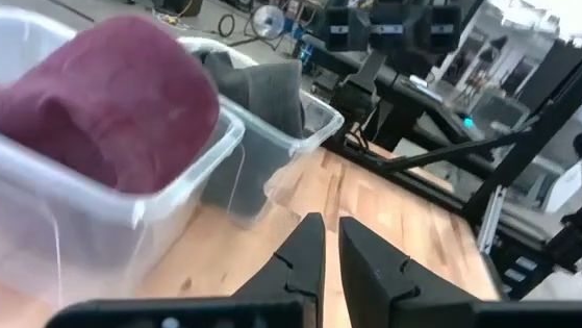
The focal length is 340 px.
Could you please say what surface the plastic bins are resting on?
A light wooden tabletop.
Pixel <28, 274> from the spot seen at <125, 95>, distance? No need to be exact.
My estimate is 17 cm.
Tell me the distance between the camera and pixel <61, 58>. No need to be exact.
34 cm or so.
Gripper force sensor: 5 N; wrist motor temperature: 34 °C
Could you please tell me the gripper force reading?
It is 5 N.
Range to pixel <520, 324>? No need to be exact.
3 cm, roughly.
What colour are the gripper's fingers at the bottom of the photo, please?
They are black.
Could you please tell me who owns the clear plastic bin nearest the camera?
I'm afraid the photo can't tell me who owns it.
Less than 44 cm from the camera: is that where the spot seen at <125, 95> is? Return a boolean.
True
